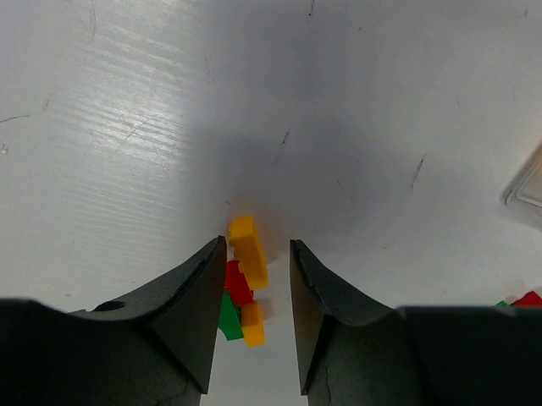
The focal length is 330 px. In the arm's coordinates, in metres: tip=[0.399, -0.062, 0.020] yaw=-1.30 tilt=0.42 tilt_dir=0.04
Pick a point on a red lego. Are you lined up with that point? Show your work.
Red lego: at (235, 283)
Spot straight below the gripper: (256, 244)
Offset right in the image: about -0.011 m
Offset up in the image: about -0.022 m
Image right, in the arm's axes = (cos(yaw), sin(yaw)) = (cos(-1.30), sin(-1.30)) = (0.267, -0.964)
Image up, in the arm's axes = (-sin(yaw), cos(yaw)) = (0.964, 0.267)
Move = offset right * image right + offset up * image up = -0.011 * (0.267, -0.964) + (-0.022) * (0.964, 0.267) = (-0.024, 0.005) m
New position = tip + move = (0.399, -0.062) + (-0.024, 0.005) = (0.375, -0.057) m
Distance to move = sqrt((-0.024)^2 + 0.005^2) = 0.025 m
Lined up (within 0.02 m)? 0.025 >= 0.02, so no
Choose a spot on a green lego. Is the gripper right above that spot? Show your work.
Green lego: at (230, 315)
Spot straight below the gripper: (256, 244)
Offset right in the image: about -0.015 m
Offset up in the image: about -0.042 m
Image right, in the arm's axes = (cos(yaw), sin(yaw)) = (cos(-1.30), sin(-1.30)) = (0.267, -0.964)
Image up, in the arm's axes = (-sin(yaw), cos(yaw)) = (0.964, 0.267)
Move = offset right * image right + offset up * image up = -0.015 * (0.267, -0.964) + (-0.042) * (0.964, 0.267) = (-0.044, 0.003) m
New position = tip + move = (0.399, -0.062) + (-0.044, 0.003) = (0.355, -0.059) m
Distance to move = sqrt((-0.044)^2 + 0.003^2) = 0.044 m
Lined up (within 0.02 m)? 0.044 >= 0.02, so no
